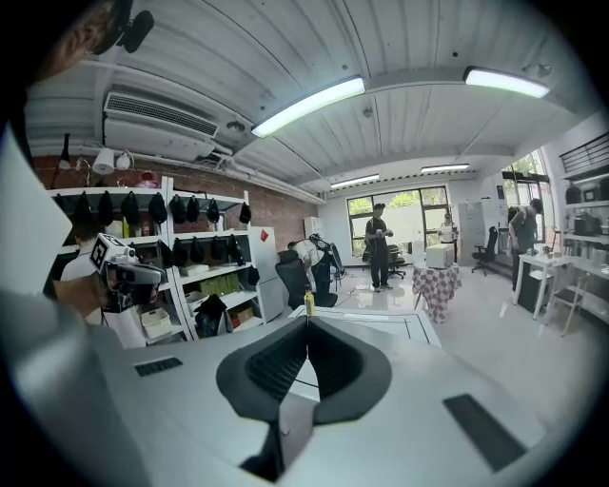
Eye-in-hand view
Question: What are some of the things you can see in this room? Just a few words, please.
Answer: People, shelves, black caps, office chairs, windows, ceiling lights

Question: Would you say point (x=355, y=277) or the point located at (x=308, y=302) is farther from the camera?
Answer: Point (x=355, y=277).

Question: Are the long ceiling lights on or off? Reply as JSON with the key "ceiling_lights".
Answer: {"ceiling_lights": "on"}

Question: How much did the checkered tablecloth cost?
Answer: I can't tell what the checkered cloth cost from a photo.

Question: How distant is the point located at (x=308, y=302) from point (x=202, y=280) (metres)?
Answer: Roughly 1.53 metres.

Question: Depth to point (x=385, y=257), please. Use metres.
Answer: Its depth is about 2.91 metres.

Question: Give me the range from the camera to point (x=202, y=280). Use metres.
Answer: Somewhere near 1.60 metres.

